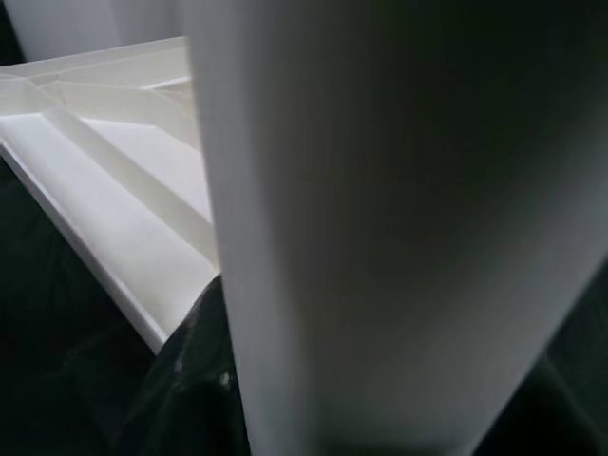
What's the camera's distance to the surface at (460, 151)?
around 4.7 centimeters
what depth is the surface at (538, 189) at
around 5.4 centimeters
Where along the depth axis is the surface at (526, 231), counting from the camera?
around 5.7 centimeters
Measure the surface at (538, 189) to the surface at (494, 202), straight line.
around 0.8 centimeters
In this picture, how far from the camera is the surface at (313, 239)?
around 5.5 centimeters
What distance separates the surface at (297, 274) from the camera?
around 5.9 centimeters
